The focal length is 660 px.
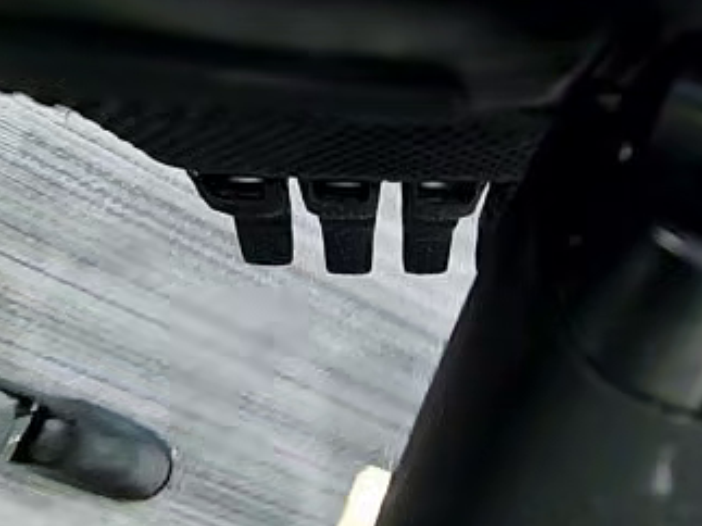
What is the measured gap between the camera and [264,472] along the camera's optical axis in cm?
58.2

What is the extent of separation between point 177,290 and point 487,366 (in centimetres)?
56.6

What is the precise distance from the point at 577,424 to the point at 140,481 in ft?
1.84

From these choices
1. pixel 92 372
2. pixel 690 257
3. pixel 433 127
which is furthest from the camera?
pixel 92 372

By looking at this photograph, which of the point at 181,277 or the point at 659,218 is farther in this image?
the point at 181,277

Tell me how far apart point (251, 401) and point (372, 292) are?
0.502 ft

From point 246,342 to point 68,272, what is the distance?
15.5cm

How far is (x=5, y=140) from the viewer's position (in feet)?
1.94

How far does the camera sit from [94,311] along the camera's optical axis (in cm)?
57.9

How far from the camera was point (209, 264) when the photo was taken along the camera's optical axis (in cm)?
60.8

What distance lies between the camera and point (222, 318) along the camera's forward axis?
60.1 centimetres

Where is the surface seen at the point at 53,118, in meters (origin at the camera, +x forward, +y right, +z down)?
(0.603, -0.247, -0.117)

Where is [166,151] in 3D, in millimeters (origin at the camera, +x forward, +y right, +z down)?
(85, -22, -13)

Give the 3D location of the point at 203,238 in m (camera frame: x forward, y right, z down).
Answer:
(0.611, -0.129, -0.020)

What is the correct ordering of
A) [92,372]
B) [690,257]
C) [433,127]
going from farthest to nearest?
1. [92,372]
2. [433,127]
3. [690,257]

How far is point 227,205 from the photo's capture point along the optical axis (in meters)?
0.13

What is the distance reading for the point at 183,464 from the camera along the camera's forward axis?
0.57 meters

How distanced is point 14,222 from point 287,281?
226 mm

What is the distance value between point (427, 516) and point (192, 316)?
1.827 feet

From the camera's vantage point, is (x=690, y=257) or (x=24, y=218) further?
(x=24, y=218)

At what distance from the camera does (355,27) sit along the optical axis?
0.05 meters

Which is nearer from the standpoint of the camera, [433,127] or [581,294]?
[581,294]

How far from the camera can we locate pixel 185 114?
0.07 m
